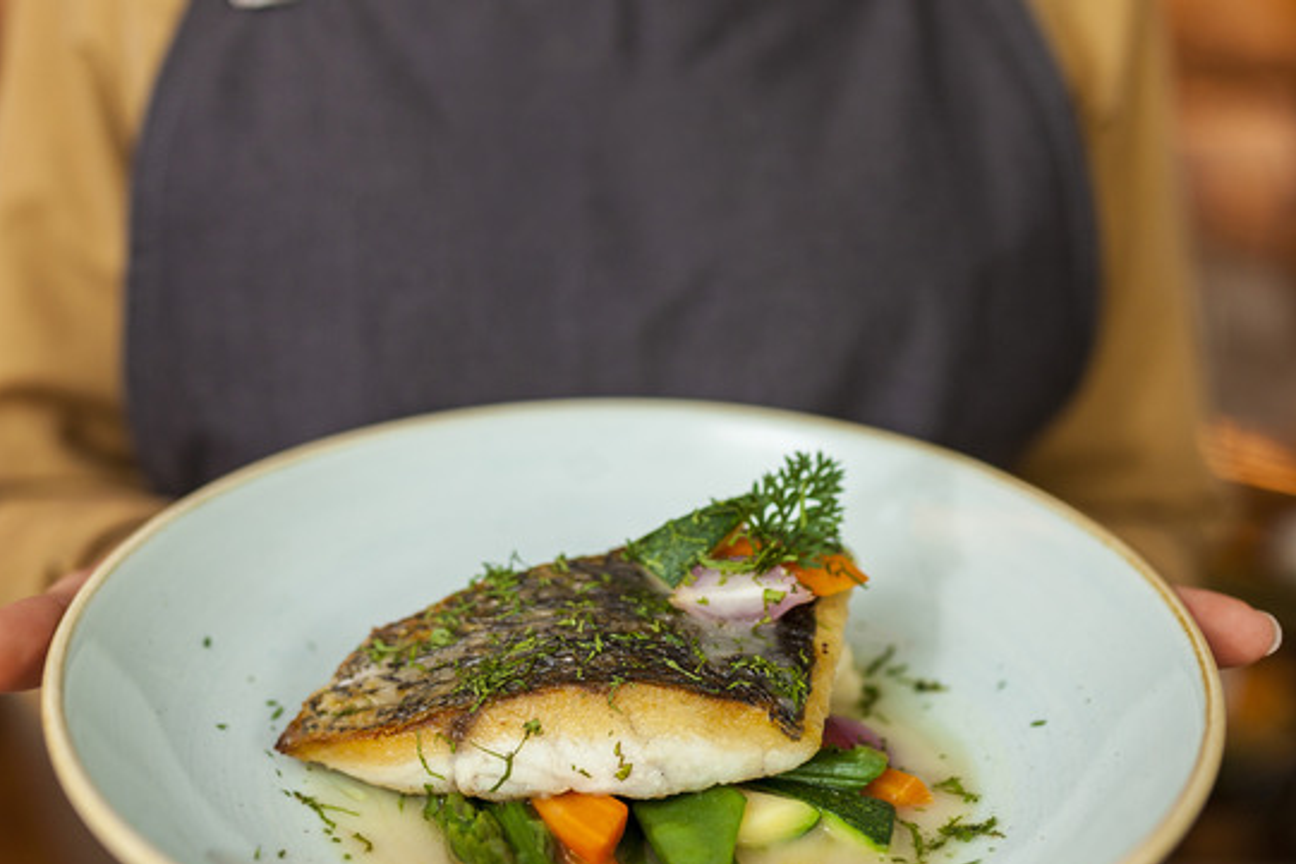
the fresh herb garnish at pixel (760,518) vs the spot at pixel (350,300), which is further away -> The spot at pixel (350,300).
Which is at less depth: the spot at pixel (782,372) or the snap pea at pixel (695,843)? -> The snap pea at pixel (695,843).
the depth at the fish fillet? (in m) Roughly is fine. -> 0.47 meters.
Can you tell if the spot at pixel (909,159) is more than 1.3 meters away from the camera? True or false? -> False.
